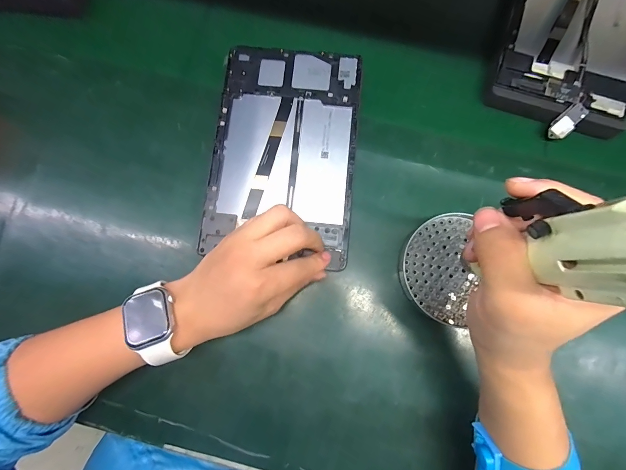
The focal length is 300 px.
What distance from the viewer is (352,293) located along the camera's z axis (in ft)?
1.033

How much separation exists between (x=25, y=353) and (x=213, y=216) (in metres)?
0.187

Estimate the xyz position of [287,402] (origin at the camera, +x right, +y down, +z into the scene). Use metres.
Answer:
(-0.026, 0.167, 0.297)

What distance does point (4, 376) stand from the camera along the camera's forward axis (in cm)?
23.2

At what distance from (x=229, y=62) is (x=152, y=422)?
0.387 meters

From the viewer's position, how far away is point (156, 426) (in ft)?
0.952

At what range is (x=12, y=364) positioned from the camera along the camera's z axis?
0.235 metres

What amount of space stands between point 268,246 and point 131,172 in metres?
0.213

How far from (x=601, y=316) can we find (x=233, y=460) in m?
0.314

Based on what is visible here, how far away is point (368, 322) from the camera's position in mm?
310

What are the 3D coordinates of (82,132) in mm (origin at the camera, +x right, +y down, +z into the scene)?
(-268, -119, 344)

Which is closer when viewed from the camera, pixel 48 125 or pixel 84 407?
pixel 84 407

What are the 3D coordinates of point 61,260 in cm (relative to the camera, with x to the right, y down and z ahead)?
(-27.3, 2.8, 32.2)

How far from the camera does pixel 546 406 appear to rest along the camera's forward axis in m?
0.197

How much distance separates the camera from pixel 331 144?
317 millimetres

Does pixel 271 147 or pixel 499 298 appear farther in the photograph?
pixel 271 147

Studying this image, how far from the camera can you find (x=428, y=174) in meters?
0.336

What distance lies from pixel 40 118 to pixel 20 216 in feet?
0.394

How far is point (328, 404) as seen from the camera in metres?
0.297

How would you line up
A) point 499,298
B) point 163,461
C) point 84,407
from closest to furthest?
point 499,298
point 84,407
point 163,461

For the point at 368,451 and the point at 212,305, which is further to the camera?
the point at 368,451

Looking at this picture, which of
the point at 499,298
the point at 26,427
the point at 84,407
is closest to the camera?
the point at 499,298

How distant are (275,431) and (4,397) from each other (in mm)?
220
